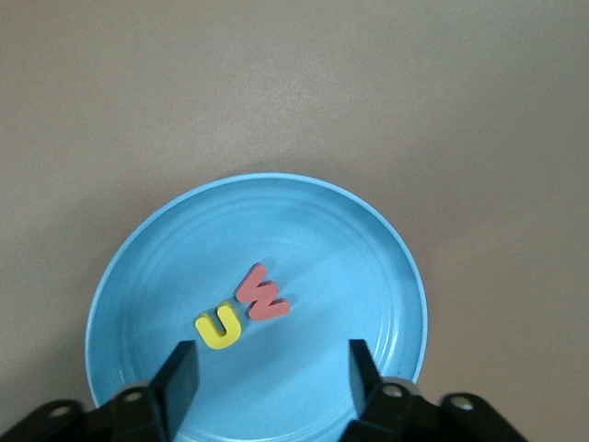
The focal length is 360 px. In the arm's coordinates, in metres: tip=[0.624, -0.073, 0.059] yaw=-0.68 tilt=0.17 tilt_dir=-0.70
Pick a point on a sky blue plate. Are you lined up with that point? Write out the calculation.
Sky blue plate: pixel (367, 239)
Where the gripper would land: (262, 310)
Offset right in the picture ≈ 0.065 m
Offset up in the picture ≈ 0.042 m
Picture right, in the arm's axes = (cos(yaw), sin(yaw)) = (cos(-0.68), sin(-0.68)) = (0.778, -0.629)
Picture up, in the arm's axes = (-sin(yaw), cos(yaw)) = (0.629, 0.778)
Move = offset right × picture right + offset up × picture up = 0.065 × (0.778, -0.629) + 0.042 × (0.629, 0.778) = (0.077, -0.008) m
Target = tip + move = (0.624, -0.073) + (0.077, -0.008) = (0.701, -0.081) m
Length of the move = √(0.077² + (-0.008)²) = 0.077 m
Lined up (within 0.02 m)? 0.077 ≥ 0.02, so no
